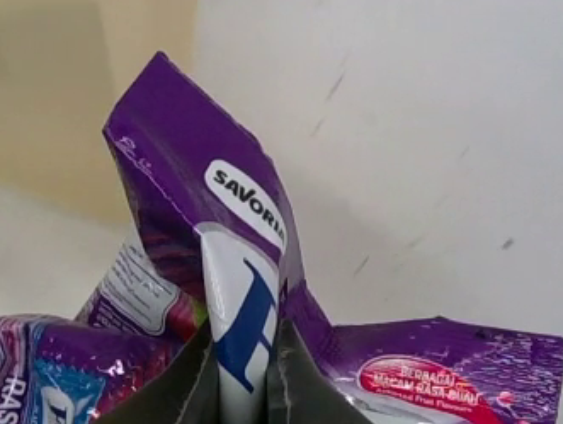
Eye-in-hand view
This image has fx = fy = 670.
Q1. Between the spot at pixel (347, 65) and the spot at pixel (73, 87), which is nearer the lens? Tell me briefly.
A1. The spot at pixel (73, 87) is in front.

Q2. Please tell me whether the spot at pixel (206, 162) or the spot at pixel (449, 99) is farther from the camera. Tell me briefly.
A2. That's the spot at pixel (449, 99).

Q3. Is the spot at pixel (419, 131) more in the foreground than the spot at pixel (189, 414)?
A3. Nope

Q4. depth from camera for the spot at pixel (33, 286)
Measure in centimeters. Tell me briefly.
A4. Somewhere near 41.9 centimeters.

